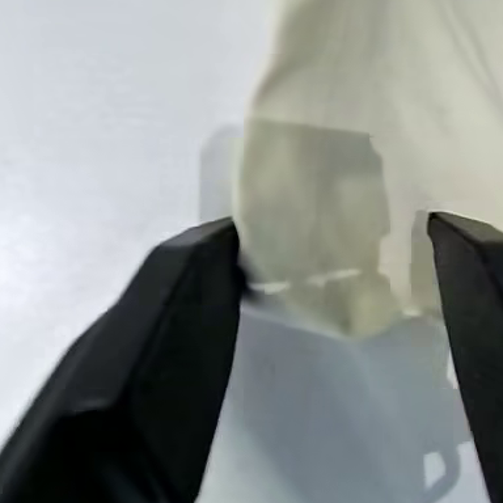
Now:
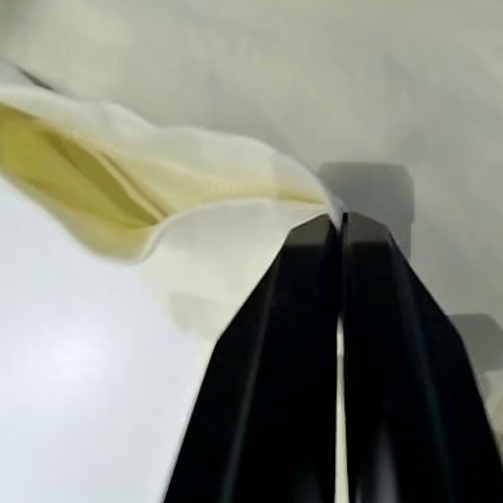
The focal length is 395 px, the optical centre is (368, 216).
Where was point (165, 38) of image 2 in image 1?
out of view
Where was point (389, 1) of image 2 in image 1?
out of view
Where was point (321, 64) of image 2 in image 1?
out of view
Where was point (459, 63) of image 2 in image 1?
out of view
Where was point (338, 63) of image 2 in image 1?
out of view
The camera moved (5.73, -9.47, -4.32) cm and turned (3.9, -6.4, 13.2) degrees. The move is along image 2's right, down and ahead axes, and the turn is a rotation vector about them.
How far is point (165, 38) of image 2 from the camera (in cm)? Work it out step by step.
In image 1: out of view, so can't triangulate
Depth ≈ 16.3 cm
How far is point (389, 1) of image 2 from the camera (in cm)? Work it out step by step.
In image 1: out of view, so can't triangulate
Depth ≈ 20.4 cm
